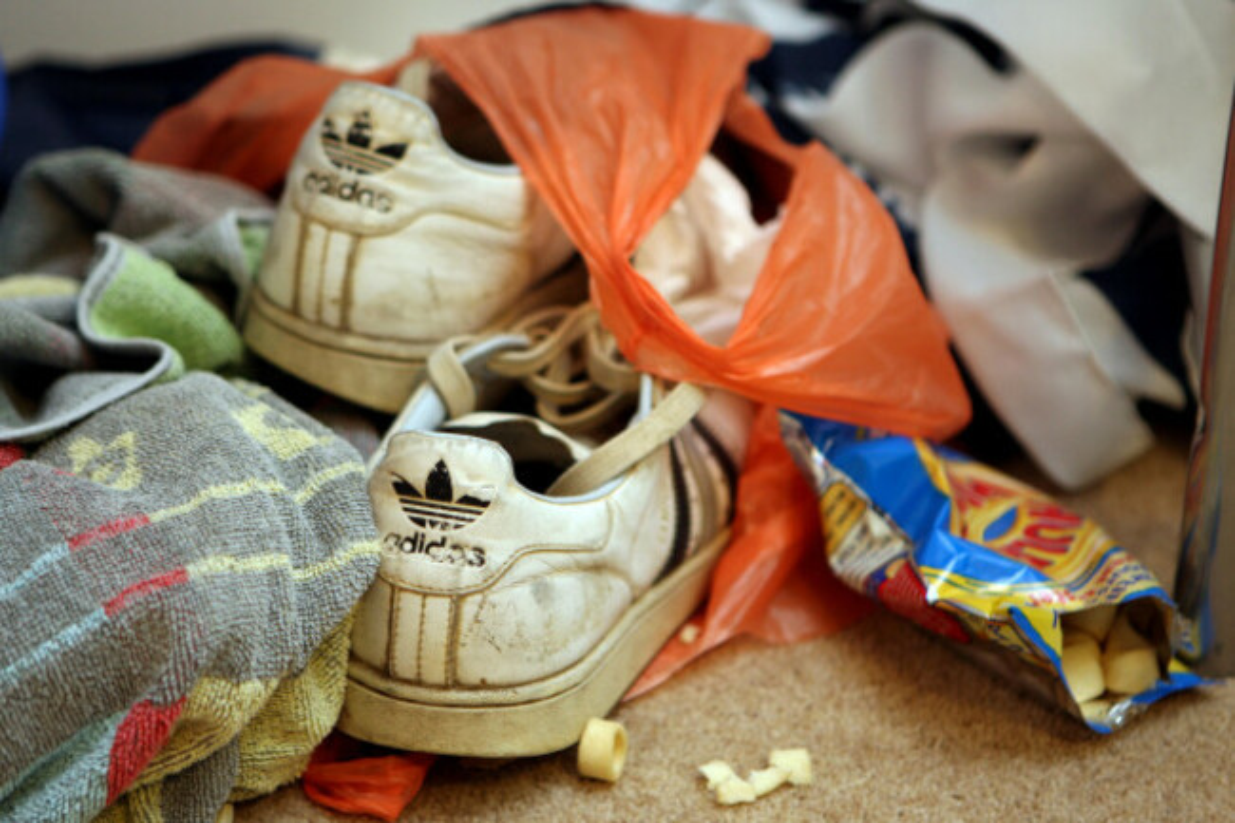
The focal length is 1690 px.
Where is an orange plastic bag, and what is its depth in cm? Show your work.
Location: (648, 149)
Endpoints: (493, 27), (956, 430)
Apparent size = √((956 - 493)² + (430 - 27)²) = 614 px
Actual size ≈ 19.2 cm
Distance from the camera = focal length × actual size / apparent size = 1690 × 19.2 / 614 = 52.8 cm
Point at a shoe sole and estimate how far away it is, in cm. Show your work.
Location: (548, 709)
Endpoints: (354, 736), (726, 542)
Apparent size = √((726 - 354)² + (736 - 542)²) = 420 px
Actual size ≈ 11.4 cm
Distance from the camera = focal length × actual size / apparent size = 1690 × 11.4 / 420 = 45.9 cm
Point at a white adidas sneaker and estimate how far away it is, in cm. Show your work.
Location: (534, 538)
Endpoints: (409, 747), (633, 371)
Apparent size = √((633 - 409)² + (747 - 371)²) = 438 px
Actual size ≈ 11.9 cm
Distance from the camera = focal length × actual size / apparent size = 1690 × 11.9 / 438 = 45.9 cm
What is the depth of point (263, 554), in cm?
43.3
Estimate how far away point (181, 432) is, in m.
0.459
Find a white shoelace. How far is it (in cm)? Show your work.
Location: (572, 390)
Endpoints: (445, 343), (681, 430)
Apparent size = √((681 - 445)² + (430 - 343)²) = 252 px
Actual size ≈ 7.8 cm
Distance from the camera = focal length × actual size / apparent size = 1690 × 7.8 / 252 = 52.3 cm
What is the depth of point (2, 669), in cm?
39.7
